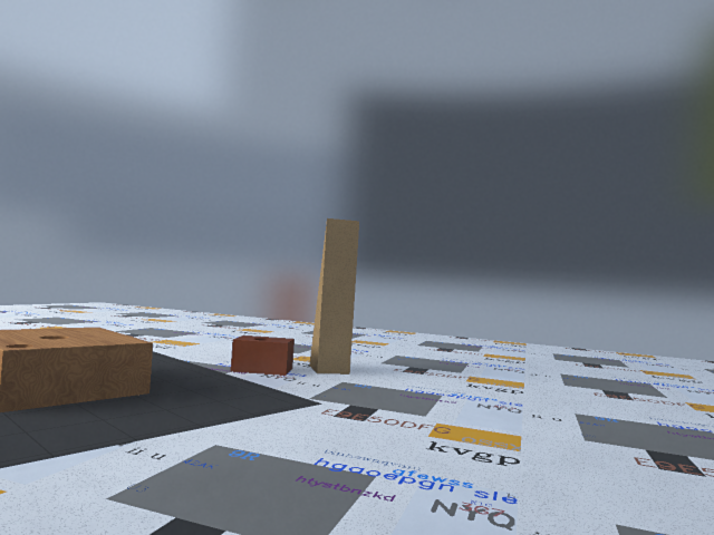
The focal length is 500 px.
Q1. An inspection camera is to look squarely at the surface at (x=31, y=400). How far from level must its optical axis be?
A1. 0°.

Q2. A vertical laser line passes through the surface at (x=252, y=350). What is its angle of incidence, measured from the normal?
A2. 90°.

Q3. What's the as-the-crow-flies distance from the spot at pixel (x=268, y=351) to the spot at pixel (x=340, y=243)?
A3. 16.7 centimeters.

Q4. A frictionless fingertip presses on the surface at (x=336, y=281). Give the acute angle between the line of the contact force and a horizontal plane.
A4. 0°.

